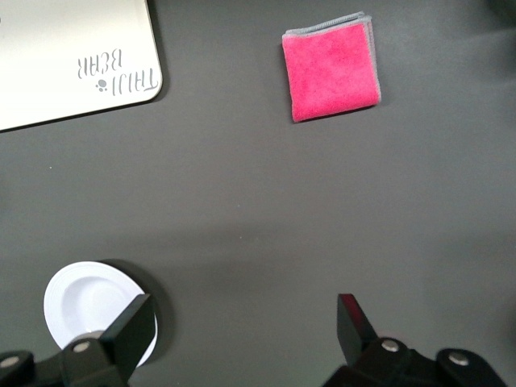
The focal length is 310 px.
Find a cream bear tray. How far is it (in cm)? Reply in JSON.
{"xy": [64, 57], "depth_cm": 49.4}
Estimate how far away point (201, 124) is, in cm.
48.2
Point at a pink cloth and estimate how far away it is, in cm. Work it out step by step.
Pixel: (331, 65)
Endpoints: (325, 22), (338, 113)
Size in the image = √((338 - 325)² + (113 - 22)²) = 92 px
Physical size ≈ 12.3 cm
Depth = focal length × physical size / size in the image = 310 × 12.3 / 92 = 41.4 cm
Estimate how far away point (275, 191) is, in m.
0.485
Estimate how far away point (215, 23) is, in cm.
44.9
